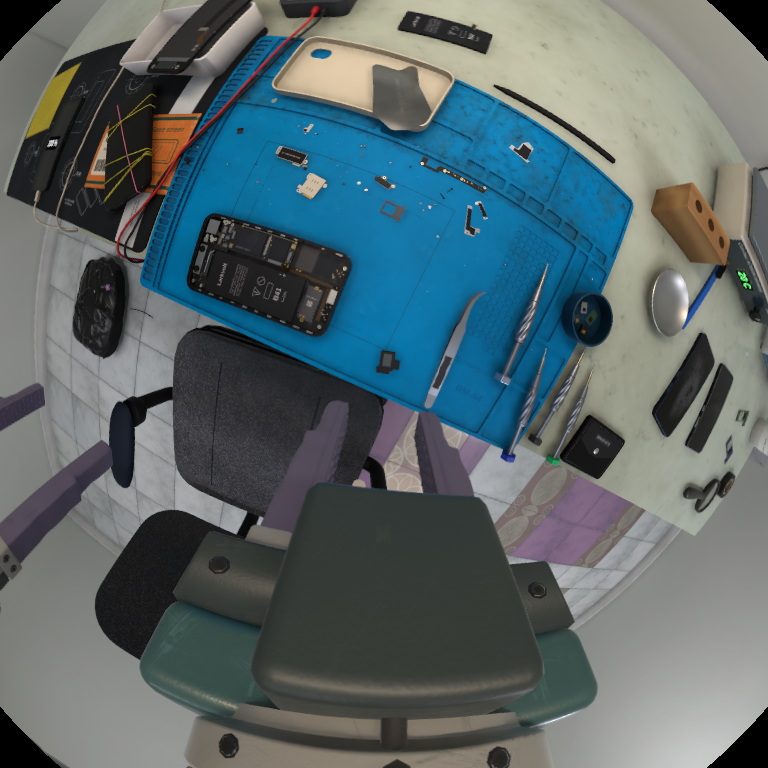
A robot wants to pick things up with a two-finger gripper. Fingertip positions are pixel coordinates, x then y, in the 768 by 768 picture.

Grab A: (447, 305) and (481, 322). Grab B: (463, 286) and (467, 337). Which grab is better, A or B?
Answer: A

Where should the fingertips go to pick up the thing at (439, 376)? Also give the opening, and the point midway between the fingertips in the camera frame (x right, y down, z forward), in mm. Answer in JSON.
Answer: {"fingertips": [[439, 330], [472, 343]], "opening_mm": 33, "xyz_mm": [63, -41, 255]}

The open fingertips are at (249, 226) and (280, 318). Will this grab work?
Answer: No

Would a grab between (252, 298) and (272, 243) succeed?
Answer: No

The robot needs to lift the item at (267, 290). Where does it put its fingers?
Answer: [[246, 318], [280, 223]]

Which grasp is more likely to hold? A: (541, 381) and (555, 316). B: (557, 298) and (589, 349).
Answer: B

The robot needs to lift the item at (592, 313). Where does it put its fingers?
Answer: [[575, 353], [587, 280]]

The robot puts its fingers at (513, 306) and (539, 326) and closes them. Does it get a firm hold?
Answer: Yes

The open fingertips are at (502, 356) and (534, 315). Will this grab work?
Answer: No

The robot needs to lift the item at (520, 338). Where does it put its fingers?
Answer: [[509, 315], [537, 328]]

